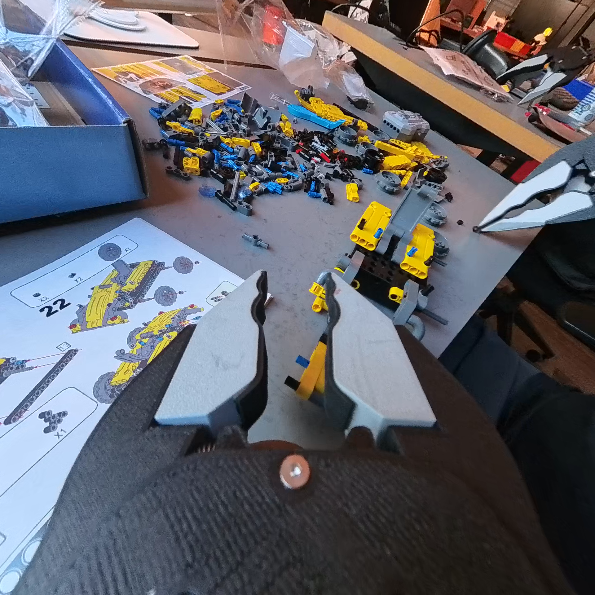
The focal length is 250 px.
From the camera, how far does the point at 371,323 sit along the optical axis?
0.094 metres

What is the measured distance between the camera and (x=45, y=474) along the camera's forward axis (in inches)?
3.93

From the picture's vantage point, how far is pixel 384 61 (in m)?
0.607

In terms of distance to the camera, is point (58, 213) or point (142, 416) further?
point (58, 213)

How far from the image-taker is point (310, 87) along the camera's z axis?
1.448 feet

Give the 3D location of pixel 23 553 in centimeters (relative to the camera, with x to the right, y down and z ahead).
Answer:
(-9.5, 8.9, 8.7)

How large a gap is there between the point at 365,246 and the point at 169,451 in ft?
0.643

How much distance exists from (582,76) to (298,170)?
10.645 feet

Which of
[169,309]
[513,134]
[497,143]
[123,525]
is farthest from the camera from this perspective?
[497,143]

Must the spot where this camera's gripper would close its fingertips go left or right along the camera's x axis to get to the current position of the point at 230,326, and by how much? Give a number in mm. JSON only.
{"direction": "left", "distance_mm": 25}

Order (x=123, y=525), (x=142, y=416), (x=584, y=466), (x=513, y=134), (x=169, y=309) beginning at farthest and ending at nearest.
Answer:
(x=513, y=134), (x=584, y=466), (x=169, y=309), (x=142, y=416), (x=123, y=525)

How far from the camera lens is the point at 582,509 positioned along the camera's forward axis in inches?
6.94

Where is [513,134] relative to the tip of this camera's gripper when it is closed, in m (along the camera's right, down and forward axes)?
(0.431, -0.310, 0.345)

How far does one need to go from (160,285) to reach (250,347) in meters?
0.120

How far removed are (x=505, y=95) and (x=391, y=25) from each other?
1.298 feet

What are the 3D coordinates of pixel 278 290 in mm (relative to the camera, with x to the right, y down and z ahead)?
(-15, -5, 198)

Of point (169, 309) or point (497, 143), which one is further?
point (497, 143)

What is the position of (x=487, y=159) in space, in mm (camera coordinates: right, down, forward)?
(492, -357, 647)

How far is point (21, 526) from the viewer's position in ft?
0.295

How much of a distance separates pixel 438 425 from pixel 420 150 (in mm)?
542

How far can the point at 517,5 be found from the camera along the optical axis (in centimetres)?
411.1

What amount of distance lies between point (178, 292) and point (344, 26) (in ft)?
2.820

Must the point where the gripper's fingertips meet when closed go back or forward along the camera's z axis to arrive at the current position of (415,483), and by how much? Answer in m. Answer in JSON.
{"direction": "back", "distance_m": 0.104}

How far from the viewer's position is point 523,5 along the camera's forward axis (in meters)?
4.111

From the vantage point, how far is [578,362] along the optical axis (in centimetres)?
130.8

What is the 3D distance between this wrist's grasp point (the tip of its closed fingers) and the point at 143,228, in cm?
13.4
